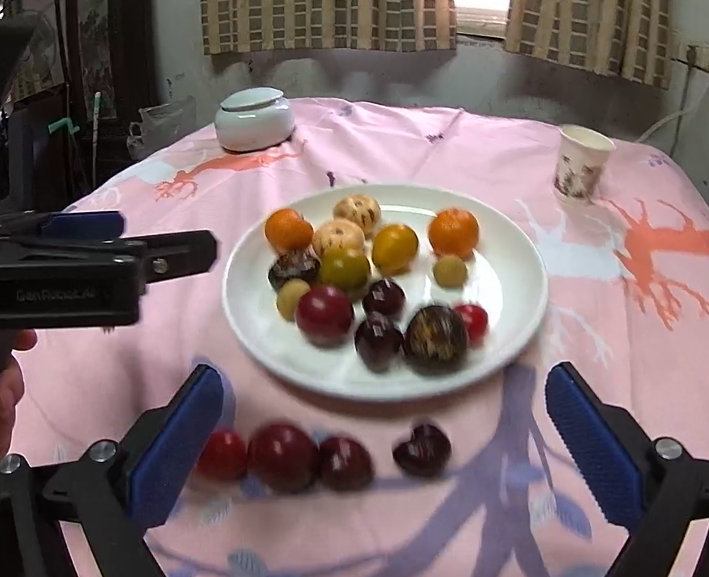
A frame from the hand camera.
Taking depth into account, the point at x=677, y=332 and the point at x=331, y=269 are 29 centimetres apart.
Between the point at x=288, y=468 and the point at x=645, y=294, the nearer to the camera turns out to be the point at x=288, y=468.
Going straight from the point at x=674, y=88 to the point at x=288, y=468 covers 126 centimetres.
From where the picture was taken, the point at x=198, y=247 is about 15 centimetres away.
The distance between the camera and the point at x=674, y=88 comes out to 72 centimetres.
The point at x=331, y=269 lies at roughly 29 centimetres from the camera.
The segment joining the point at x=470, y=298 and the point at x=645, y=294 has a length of 17 centimetres.
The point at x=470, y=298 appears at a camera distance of 30 centimetres.
